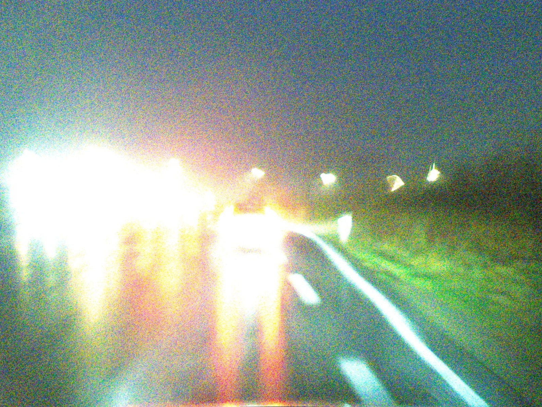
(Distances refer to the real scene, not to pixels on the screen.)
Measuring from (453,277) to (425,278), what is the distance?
1.33 m

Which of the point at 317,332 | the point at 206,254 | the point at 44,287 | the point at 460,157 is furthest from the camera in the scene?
the point at 460,157

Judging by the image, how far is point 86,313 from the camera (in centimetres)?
712

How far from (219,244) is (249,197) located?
1548mm

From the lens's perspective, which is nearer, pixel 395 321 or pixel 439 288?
pixel 395 321

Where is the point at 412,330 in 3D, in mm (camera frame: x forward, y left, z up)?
(6528, -1698, -1451)

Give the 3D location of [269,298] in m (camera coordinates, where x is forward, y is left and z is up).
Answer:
(15.57, 0.05, -2.56)

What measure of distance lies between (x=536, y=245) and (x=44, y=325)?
12.0 metres

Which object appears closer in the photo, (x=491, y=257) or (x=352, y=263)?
(x=352, y=263)

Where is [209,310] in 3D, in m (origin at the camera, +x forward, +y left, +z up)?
(7.47, 0.84, -1.39)

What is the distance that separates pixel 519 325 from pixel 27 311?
6.49m

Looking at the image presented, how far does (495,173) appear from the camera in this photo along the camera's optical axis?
49.2 feet

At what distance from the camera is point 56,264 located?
12690 millimetres

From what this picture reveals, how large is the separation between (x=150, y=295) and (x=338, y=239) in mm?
14224

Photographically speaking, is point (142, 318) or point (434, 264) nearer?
point (142, 318)

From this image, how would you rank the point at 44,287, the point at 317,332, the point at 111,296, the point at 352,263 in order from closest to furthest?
1. the point at 317,332
2. the point at 111,296
3. the point at 44,287
4. the point at 352,263

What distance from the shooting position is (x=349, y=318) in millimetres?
7170

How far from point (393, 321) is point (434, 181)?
18940mm

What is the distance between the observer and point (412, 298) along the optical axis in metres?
9.05

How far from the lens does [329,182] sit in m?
42.7

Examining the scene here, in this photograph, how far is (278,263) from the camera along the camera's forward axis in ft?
51.9

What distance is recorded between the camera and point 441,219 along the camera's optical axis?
23.0 m

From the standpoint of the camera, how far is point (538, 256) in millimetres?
13360
